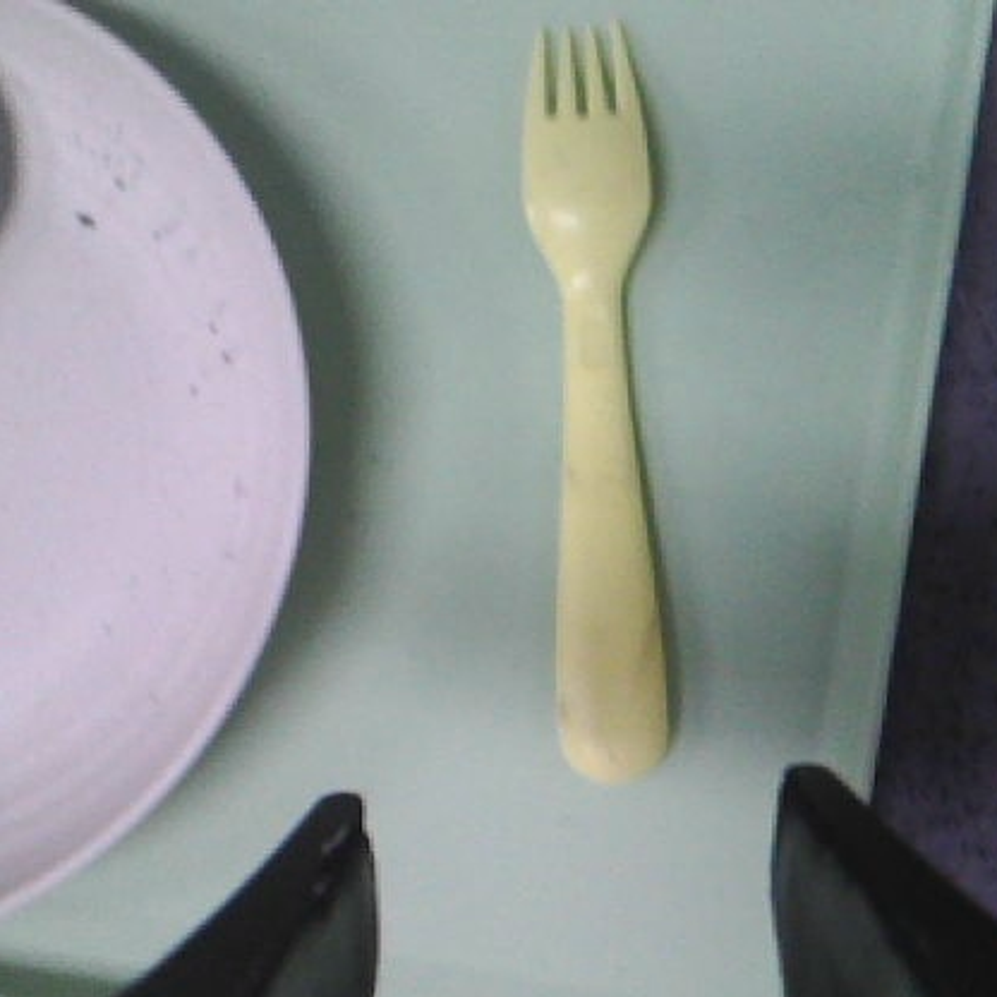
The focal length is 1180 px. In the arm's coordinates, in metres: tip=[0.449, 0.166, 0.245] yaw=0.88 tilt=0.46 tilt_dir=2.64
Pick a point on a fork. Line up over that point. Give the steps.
Fork: at (583, 121)
Where the gripper would land: (646, 763)
Gap right in the picture ≈ -0.008 m
Gap up in the picture ≈ 0.129 m
Picture right, in the arm's axes = (cos(yaw), sin(yaw)) = (cos(0.88), sin(0.88)) = (0.637, 0.771)
Picture up, in the arm's axes = (-sin(yaw), cos(yaw)) = (-0.771, 0.637)
Move = gap right × picture right + gap up × picture up = -0.008 × (0.637, 0.771) + 0.129 × (-0.771, 0.637) = (-0.105, 0.076) m
Target = tip + move = (0.449, 0.166) + (-0.105, 0.076) = (0.344, 0.242) m
Distance to move = √((-0.105)² + 0.076²) = 0.130 m
Lined up before the move (within 0.02 m)? 0.130 ≥ 0.02, so no
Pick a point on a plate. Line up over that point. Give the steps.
Plate: at (109, 449)
Where the gripper would land: (646, 763)
Gap right in the picture ≈ -0.107 m
Gap up in the picture ≈ 0.065 m
Picture right, in the arm's axes = (cos(yaw), sin(yaw)) = (cos(0.88), sin(0.88)) = (0.637, 0.771)
Picture up, in the arm's axes = (-sin(yaw), cos(yaw)) = (-0.771, 0.637)
Move = gap right × picture right + gap up × picture up = -0.107 × (0.637, 0.771) + 0.065 × (-0.771, 0.637) = (-0.118, -0.041) m
Target = tip + move = (0.449, 0.166) + (-0.118, -0.041) = (0.331, 0.125) m
Distance to move = √((-0.118)² + (-0.041)²) = 0.125 m
Lined up before the move (within 0.02 m)? 0.125 ≥ 0.02, so no
